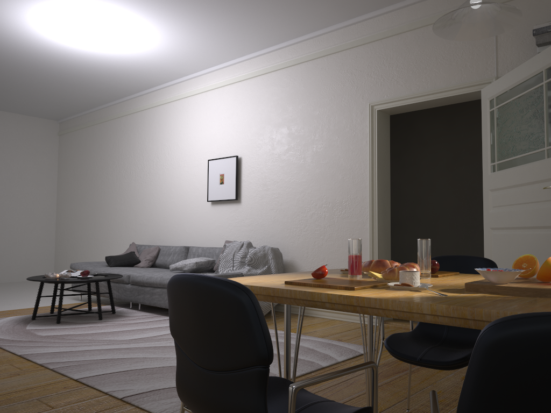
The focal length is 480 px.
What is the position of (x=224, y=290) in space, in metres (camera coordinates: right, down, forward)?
(-0.15, 0.18, 1.04)

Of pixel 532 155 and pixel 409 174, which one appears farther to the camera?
pixel 409 174

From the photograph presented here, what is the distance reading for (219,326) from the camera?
3.50 feet

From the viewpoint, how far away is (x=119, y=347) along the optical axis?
373 cm

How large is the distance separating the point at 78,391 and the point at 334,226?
307 centimetres

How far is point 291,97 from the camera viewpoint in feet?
18.5

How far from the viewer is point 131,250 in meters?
6.87

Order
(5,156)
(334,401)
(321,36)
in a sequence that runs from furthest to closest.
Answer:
1. (5,156)
2. (321,36)
3. (334,401)

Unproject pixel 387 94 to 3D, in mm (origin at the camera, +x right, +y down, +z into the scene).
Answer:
(934, -1132, 4812)

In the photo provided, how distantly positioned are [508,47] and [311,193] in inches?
95.3

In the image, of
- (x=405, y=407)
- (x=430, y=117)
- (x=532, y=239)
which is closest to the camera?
(x=405, y=407)

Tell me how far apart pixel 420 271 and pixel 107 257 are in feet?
19.4

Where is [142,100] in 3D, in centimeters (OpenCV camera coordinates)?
(-248, -173, 777)

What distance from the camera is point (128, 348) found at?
12.1ft

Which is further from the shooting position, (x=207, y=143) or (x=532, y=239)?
(x=207, y=143)

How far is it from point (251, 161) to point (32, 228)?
568 cm

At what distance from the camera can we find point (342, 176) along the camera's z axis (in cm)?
512

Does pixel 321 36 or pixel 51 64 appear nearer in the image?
pixel 321 36

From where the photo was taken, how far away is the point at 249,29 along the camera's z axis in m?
5.36

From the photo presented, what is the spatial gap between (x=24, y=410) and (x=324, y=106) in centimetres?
399

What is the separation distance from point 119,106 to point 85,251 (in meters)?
2.74

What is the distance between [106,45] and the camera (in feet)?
19.2

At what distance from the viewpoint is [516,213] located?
357 cm
